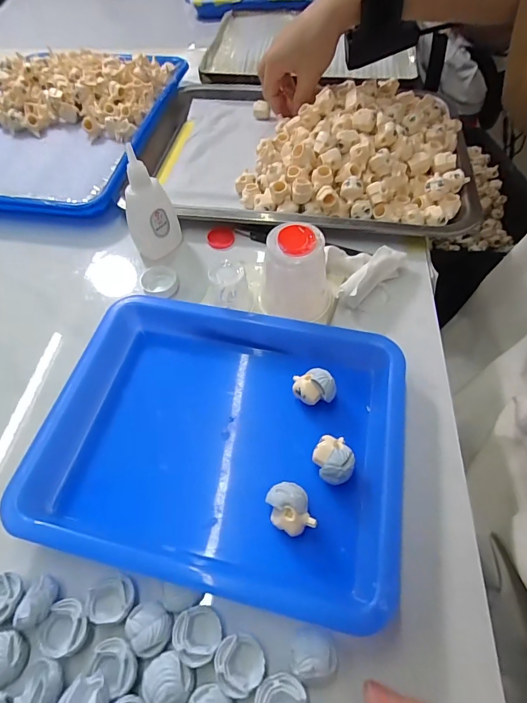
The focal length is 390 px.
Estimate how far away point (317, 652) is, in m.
0.187
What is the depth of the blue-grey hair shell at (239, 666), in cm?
19.1
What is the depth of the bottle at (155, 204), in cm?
33.4
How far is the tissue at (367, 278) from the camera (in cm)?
32.4
